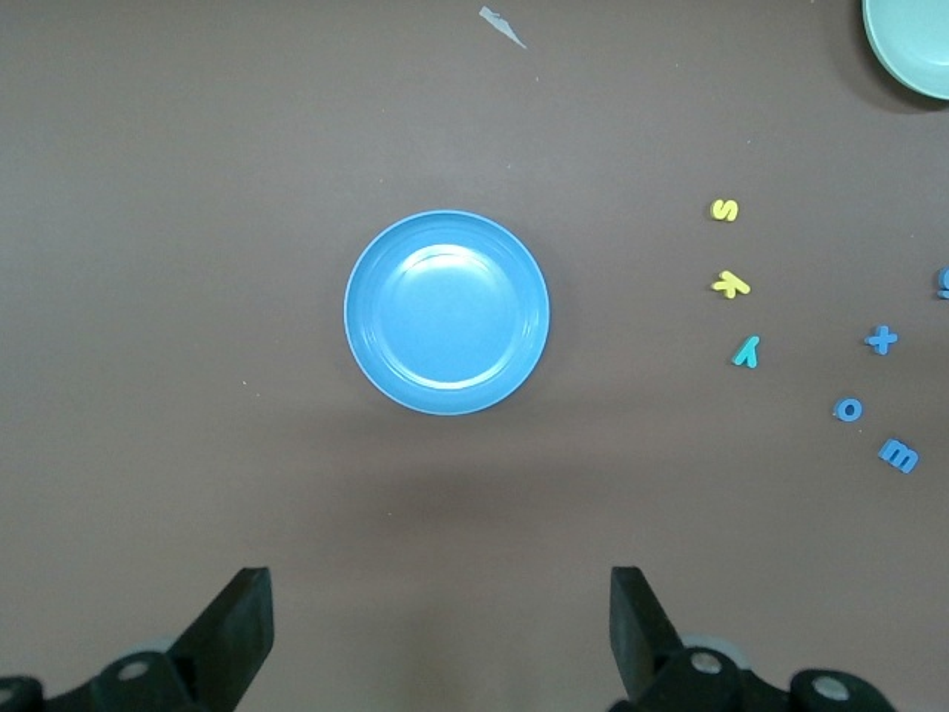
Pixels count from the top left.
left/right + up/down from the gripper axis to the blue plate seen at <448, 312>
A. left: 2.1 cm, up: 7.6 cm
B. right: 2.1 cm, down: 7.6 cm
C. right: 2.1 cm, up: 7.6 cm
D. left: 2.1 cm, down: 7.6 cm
A. left: 2.1 cm, up: 7.6 cm
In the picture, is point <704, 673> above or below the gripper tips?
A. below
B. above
A. below
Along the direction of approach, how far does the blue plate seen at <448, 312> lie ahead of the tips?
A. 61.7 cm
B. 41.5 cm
B. 41.5 cm
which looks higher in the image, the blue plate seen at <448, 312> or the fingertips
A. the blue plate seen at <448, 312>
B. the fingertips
A. the blue plate seen at <448, 312>
